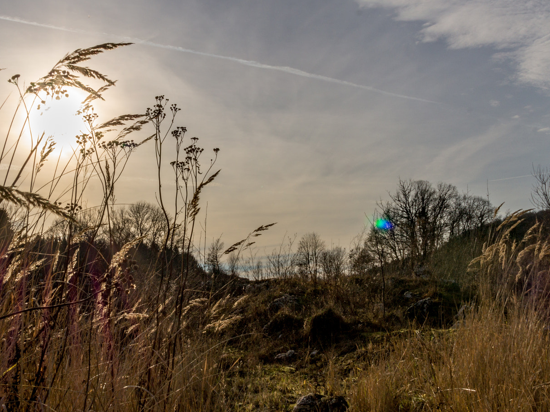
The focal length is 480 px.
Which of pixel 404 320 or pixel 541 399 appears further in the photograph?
pixel 404 320

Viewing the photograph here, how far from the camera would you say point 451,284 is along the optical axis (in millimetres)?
9662

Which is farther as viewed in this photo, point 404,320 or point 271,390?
point 404,320

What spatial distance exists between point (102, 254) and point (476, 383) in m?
2.57

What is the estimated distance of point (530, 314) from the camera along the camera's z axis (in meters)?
3.87

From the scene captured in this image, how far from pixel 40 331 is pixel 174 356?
2.00ft

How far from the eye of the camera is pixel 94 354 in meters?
2.22

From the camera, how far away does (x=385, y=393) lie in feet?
12.6

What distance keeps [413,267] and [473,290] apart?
16.8 feet

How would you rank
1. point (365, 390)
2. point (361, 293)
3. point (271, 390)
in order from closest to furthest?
1. point (365, 390)
2. point (271, 390)
3. point (361, 293)

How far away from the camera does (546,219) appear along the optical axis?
20.4 meters

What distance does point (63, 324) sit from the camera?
2476 millimetres

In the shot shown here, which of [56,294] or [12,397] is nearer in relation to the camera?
[12,397]

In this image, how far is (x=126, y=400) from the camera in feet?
6.64

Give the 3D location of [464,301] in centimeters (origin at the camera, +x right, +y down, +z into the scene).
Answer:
(266, 135, 728)

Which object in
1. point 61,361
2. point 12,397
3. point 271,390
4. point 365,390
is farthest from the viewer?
point 271,390

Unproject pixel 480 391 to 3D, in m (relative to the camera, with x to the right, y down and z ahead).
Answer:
(1.27, 1.16, 3.25)

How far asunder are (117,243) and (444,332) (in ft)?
11.6

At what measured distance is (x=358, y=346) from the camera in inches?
246

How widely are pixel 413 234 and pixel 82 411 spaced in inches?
717

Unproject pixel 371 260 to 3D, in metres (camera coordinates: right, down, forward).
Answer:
(2.55, 1.44, 13.38)

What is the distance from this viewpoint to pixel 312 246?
12441mm

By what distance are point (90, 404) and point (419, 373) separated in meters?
3.36
